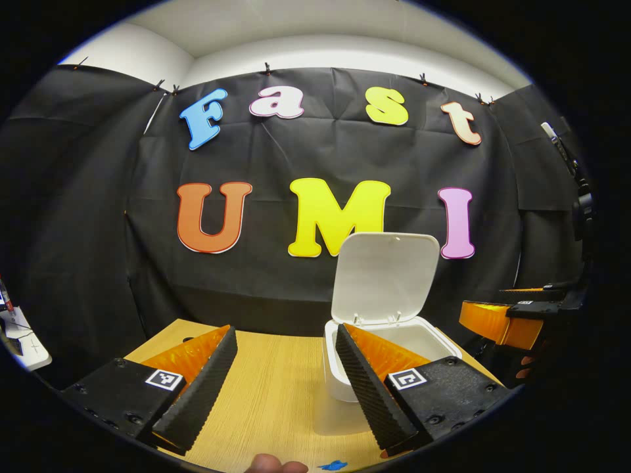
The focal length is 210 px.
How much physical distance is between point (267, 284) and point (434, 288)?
0.595 metres

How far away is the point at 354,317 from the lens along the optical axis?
1.142ft

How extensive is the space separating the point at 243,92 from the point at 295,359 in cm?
116.7

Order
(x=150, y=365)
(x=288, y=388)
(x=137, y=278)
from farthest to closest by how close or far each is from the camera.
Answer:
1. (x=137, y=278)
2. (x=288, y=388)
3. (x=150, y=365)

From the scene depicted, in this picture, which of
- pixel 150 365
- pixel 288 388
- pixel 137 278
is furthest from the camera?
pixel 137 278

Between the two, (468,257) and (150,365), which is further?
(468,257)

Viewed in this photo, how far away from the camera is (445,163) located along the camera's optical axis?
649 millimetres

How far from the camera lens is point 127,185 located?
587mm

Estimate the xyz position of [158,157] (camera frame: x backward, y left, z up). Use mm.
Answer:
(-627, 631, 381)

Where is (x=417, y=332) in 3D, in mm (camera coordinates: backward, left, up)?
(-340, -206, -209)

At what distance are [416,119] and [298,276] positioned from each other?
2.739 ft

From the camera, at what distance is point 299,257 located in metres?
0.667

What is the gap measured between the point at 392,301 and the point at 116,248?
93.4 cm

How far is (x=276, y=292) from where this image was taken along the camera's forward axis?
26.30 inches

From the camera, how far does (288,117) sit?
0.660m

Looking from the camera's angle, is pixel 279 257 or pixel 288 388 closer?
pixel 288 388

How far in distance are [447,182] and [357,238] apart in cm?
59.3

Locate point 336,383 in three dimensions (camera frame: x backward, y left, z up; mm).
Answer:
(-208, -35, -215)

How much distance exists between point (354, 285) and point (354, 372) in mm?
245

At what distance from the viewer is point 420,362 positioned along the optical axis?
8.0 cm

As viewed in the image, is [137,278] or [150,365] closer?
[150,365]

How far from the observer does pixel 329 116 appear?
2.166 ft

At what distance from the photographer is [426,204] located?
0.671 meters
